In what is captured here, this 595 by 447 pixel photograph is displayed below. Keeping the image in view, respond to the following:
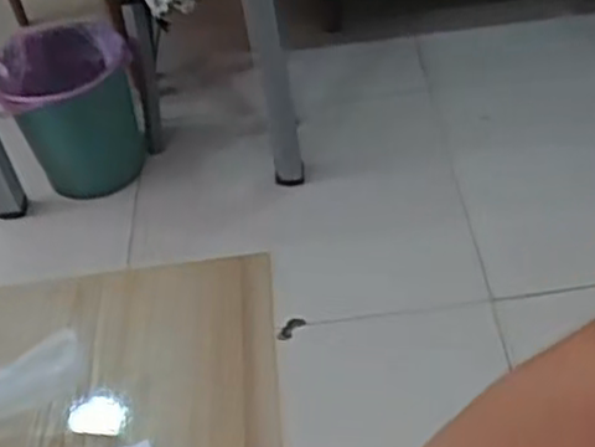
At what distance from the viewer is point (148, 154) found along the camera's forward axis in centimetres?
168.8

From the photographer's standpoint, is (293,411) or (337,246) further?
(337,246)

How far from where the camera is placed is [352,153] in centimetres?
166.3

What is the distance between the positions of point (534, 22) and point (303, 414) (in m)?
1.083

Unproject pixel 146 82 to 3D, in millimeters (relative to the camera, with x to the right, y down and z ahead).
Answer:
(-289, -272, 1697)

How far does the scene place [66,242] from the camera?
160.5 centimetres

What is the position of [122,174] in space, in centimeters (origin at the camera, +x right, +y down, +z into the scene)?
(-32.7, -9.3, 166.3)

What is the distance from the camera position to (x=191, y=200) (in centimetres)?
161.7

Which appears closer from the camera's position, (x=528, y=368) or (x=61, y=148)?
(x=528, y=368)

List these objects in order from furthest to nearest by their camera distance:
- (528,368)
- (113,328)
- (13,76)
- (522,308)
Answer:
1. (13,76)
2. (522,308)
3. (113,328)
4. (528,368)

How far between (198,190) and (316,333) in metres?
0.415

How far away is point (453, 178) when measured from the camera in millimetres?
1743

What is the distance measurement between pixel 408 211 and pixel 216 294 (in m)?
1.275

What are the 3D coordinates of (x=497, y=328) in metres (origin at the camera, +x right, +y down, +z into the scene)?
(0.326, 0.171, 1.401)

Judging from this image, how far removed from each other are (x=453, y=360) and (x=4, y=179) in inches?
34.37

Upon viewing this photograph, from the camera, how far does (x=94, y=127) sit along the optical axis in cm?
154.8

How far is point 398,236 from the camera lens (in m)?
1.652

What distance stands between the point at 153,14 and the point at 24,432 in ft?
4.186

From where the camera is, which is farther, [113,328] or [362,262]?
[362,262]

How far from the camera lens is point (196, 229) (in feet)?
5.231

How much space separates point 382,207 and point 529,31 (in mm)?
669

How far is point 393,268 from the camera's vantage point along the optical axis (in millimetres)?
1679

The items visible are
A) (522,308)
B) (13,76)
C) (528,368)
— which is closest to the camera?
(528,368)
